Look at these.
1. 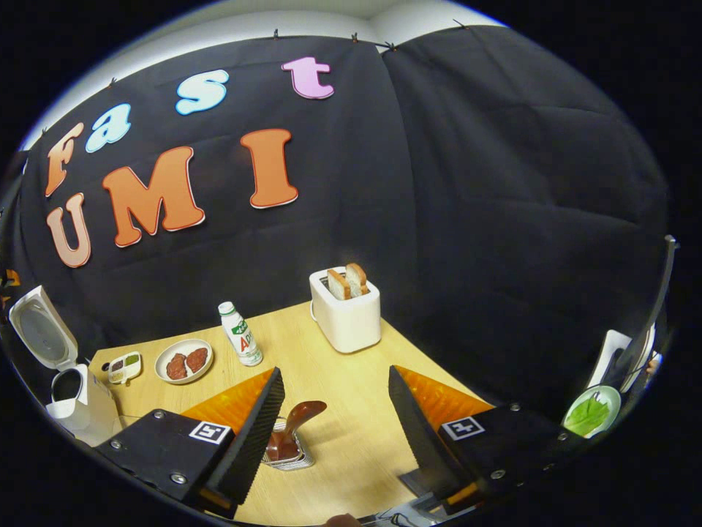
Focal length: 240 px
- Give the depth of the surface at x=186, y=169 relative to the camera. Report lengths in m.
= 0.551
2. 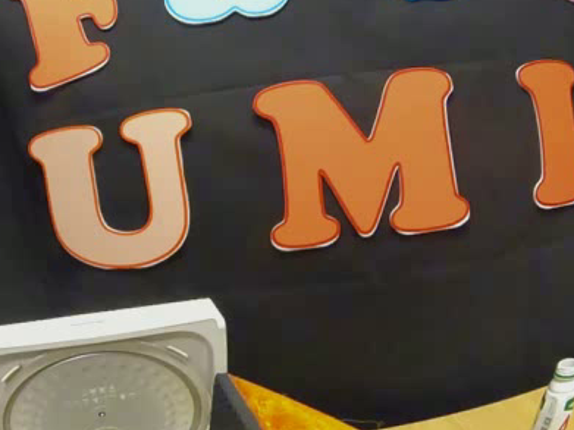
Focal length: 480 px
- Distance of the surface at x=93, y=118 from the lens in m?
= 0.797
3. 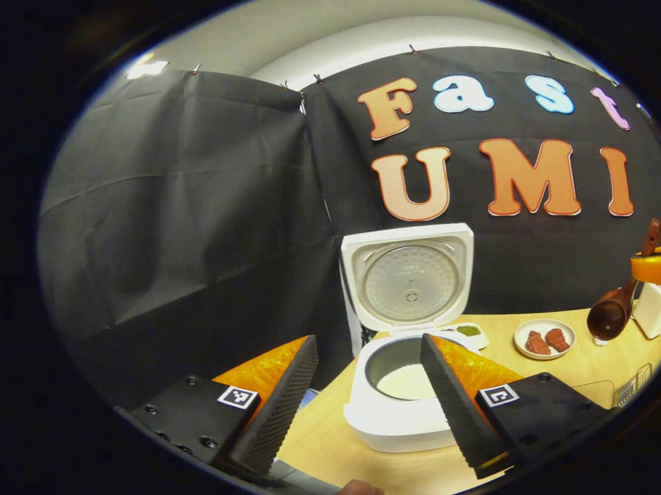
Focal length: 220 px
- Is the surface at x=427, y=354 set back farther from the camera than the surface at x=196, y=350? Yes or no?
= no
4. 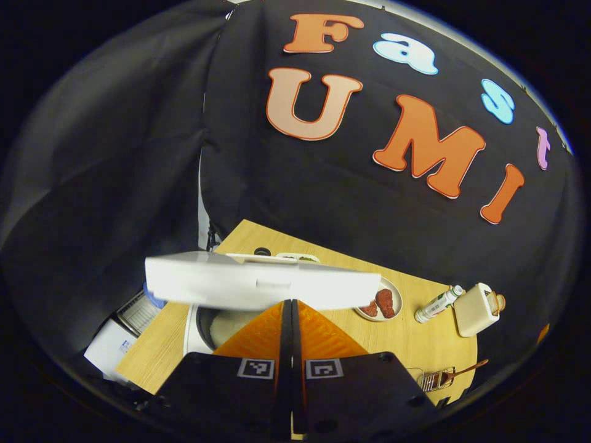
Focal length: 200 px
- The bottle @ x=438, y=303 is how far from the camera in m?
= 0.440
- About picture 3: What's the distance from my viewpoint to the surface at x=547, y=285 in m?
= 0.482
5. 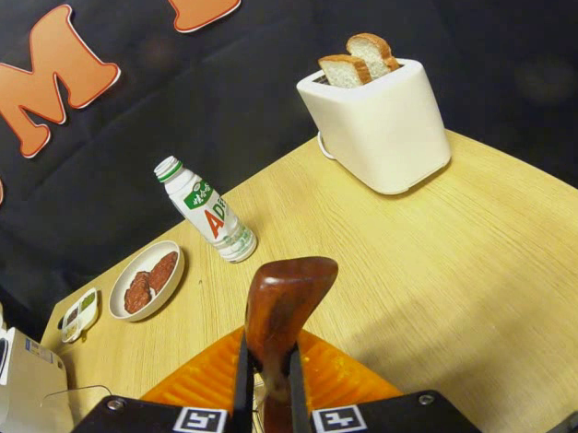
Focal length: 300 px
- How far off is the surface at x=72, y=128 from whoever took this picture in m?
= 0.536
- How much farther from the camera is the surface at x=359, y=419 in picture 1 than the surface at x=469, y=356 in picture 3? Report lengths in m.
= 0.269
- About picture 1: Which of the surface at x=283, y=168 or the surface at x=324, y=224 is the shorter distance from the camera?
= surface at x=283, y=168
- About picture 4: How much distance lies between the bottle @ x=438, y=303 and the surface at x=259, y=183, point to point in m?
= 0.848
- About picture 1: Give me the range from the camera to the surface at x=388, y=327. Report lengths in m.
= 0.635
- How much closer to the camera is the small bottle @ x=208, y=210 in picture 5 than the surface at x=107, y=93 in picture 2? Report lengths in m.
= 0.406
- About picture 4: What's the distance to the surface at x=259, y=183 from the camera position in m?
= 0.809
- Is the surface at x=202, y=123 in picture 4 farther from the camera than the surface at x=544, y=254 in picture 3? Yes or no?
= yes
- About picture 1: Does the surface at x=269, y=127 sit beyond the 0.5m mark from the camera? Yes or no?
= yes
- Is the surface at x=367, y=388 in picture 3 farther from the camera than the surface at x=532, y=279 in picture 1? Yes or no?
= no
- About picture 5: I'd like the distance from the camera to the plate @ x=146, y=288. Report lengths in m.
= 0.506
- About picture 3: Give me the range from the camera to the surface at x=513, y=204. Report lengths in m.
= 0.524
